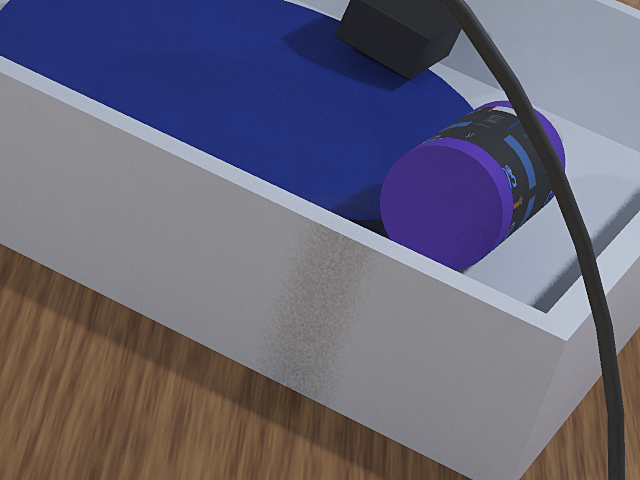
How far back from the lens is the spot at (400, 21)?
Roughly 1126 millimetres.
Distance of the bottle at (468, 186) from the lens?
Looks like 922 millimetres.
Tell me how far into the scene the plate at (241, 87) sits, measured from the camera.
1113 millimetres from the camera.
What is the direct line distance between the bottle at (468, 186) and the spot at (451, 188)?
Somewhere around 8 millimetres.
The box at (400, 32) or the spot at (356, 414): which one is farther away from the camera?
The box at (400, 32), by depth.
